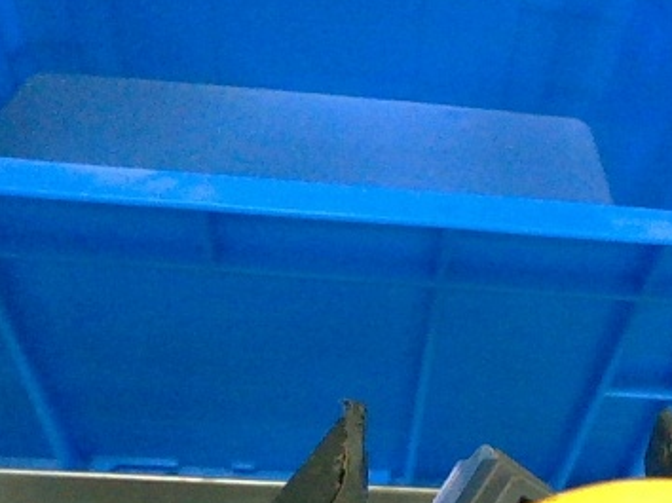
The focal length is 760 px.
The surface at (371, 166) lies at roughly 0.50 metres from the camera.
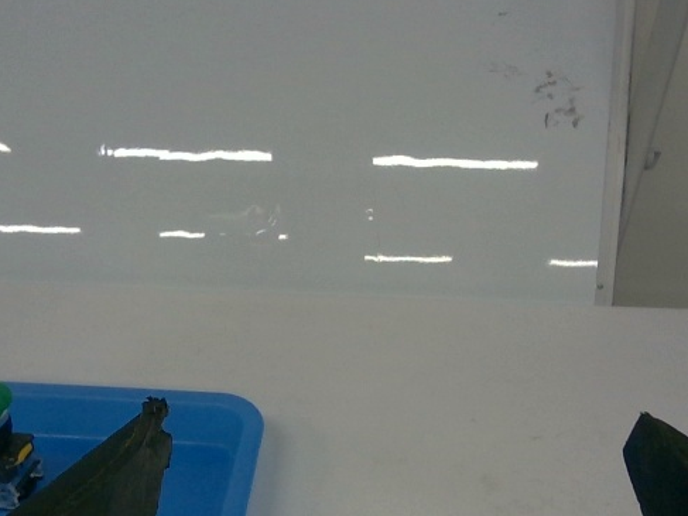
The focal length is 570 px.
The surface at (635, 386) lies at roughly 0.49 metres from the camera.
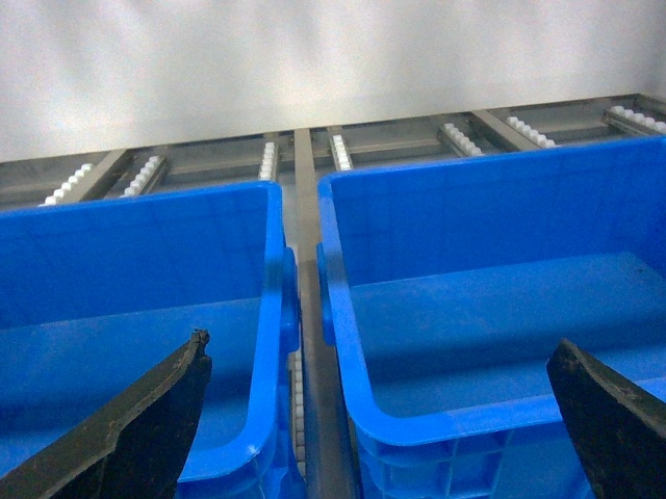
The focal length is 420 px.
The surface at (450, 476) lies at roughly 0.24 metres from the camera.
